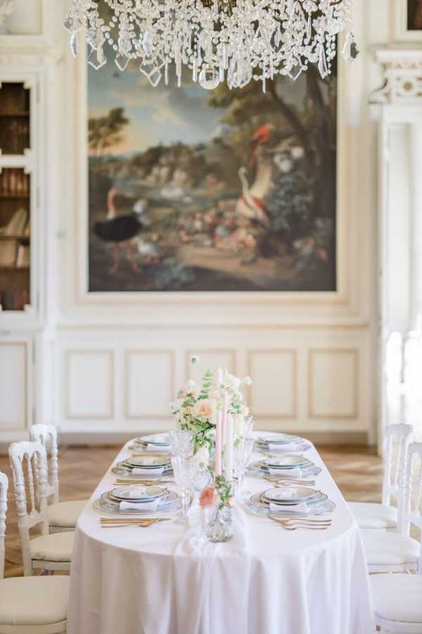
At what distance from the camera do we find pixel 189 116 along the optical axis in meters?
6.92

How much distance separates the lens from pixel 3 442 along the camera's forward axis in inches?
265

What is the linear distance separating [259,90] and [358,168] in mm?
1119

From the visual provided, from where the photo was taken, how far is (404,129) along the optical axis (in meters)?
6.76

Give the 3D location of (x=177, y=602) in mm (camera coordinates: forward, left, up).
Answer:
(2111, 90, -773)

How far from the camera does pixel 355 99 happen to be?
6.98 metres

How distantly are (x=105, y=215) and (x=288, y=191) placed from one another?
1.65m

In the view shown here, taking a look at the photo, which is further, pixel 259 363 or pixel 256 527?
pixel 259 363

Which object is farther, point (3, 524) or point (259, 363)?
point (259, 363)

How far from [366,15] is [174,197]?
234cm

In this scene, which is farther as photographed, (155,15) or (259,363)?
(259,363)

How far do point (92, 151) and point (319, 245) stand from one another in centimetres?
220

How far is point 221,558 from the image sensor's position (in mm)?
2094

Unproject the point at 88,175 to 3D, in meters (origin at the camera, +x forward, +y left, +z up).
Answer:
(6.97, 1.09, 1.27)

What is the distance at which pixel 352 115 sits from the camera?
6.98 m

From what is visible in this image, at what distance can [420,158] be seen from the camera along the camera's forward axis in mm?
6766

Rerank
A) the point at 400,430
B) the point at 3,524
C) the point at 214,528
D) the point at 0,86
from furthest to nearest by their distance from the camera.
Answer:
the point at 0,86 → the point at 400,430 → the point at 3,524 → the point at 214,528

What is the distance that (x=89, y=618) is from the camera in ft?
7.47

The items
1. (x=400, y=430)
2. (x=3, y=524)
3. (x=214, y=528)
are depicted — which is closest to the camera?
(x=214, y=528)

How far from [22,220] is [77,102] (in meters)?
1.18

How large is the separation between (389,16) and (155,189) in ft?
8.46

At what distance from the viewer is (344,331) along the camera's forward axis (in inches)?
277

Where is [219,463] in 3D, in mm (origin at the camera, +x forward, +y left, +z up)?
(2328, -26, -436)
